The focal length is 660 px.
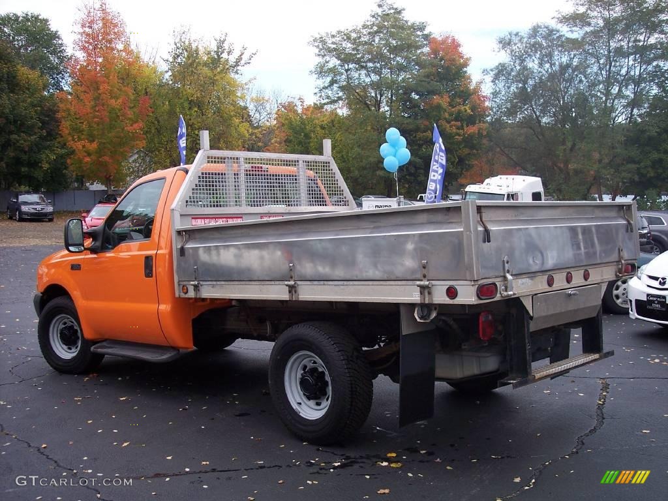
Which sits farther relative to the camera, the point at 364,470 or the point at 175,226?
the point at 175,226

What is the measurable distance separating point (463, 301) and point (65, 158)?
1777 inches

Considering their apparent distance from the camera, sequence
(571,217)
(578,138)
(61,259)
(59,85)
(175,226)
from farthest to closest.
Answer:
(59,85) > (578,138) > (61,259) > (175,226) > (571,217)

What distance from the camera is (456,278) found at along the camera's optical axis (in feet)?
13.1

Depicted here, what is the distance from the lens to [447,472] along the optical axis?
445 centimetres

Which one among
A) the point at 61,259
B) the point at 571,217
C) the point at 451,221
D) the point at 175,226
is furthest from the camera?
the point at 61,259

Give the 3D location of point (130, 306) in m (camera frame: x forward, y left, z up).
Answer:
(6.35, 1.96, -0.54)

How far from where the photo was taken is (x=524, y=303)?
441 centimetres

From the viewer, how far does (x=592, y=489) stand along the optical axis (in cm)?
409

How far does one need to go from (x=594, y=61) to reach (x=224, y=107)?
72.8ft

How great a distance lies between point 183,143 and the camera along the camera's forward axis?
742 inches

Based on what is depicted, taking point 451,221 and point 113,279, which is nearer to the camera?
point 451,221

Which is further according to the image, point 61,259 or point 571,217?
point 61,259

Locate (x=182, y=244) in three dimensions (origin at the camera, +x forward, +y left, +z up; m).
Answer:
(5.77, 1.32, 0.05)

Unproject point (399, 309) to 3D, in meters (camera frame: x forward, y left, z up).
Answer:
(4.56, -0.45, -0.41)

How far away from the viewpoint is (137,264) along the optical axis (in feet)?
20.4

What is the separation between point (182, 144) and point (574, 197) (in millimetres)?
27803

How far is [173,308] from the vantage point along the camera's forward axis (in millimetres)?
5949

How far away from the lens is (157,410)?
6.02 metres

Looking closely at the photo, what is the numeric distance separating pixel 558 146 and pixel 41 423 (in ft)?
128

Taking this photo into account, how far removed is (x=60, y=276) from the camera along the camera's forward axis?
7.23 meters

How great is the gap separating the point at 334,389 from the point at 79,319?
3.58 m

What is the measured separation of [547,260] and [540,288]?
21 cm
